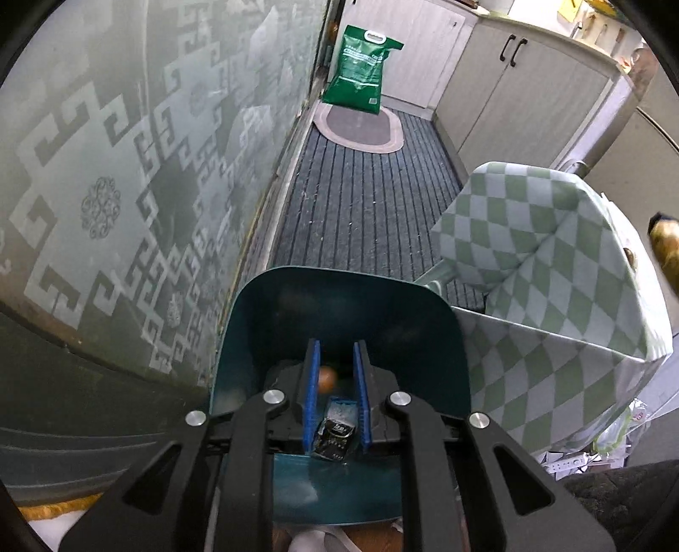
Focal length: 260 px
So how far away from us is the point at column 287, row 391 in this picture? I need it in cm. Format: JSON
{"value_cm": 8.6}

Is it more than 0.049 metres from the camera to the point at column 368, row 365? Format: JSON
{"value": true}

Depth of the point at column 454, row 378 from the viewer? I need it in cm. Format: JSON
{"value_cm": 23.2}

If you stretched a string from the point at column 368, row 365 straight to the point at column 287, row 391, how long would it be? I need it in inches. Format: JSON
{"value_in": 1.3}

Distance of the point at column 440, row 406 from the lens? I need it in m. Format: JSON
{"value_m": 0.242}

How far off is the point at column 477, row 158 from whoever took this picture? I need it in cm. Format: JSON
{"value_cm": 75.1}

